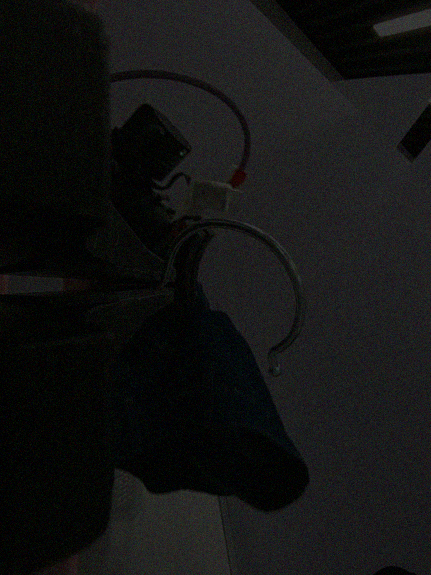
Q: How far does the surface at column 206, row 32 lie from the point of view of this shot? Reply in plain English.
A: Around 27.4 inches.
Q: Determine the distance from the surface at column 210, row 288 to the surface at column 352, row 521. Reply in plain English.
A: Around 24.1 inches.
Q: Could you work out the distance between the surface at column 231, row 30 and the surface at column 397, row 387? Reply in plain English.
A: Best guess: 30.7 inches.
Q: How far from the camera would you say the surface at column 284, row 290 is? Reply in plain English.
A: 40.8 inches from the camera.
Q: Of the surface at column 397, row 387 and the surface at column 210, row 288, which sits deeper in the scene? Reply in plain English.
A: Farther: the surface at column 210, row 288
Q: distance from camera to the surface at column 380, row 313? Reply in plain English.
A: 31.3 inches.
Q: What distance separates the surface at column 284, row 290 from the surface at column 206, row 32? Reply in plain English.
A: Approximately 25.8 inches.
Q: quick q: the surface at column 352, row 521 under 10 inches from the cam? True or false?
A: False
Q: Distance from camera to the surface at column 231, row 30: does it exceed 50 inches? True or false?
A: False
